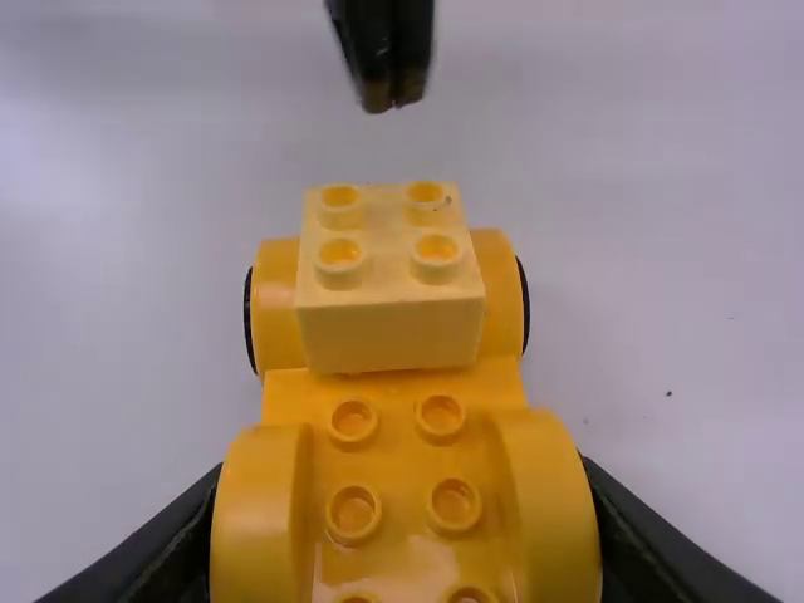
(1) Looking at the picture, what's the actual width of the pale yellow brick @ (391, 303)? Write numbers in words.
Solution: thirty-three millimetres
